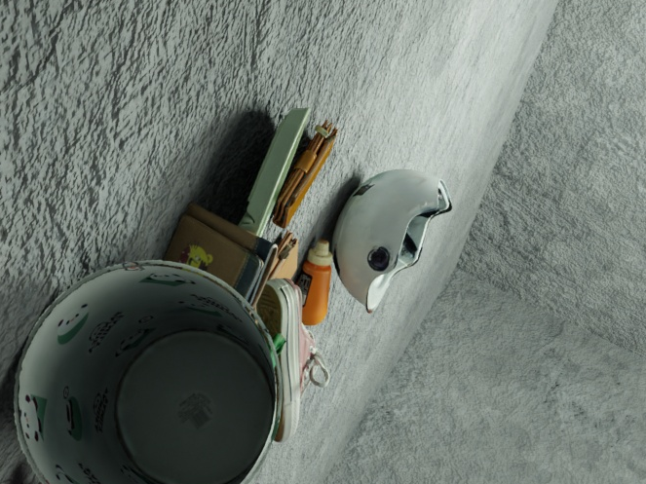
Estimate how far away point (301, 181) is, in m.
1.17
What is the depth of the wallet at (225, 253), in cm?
93.2
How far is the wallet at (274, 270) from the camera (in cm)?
131.1
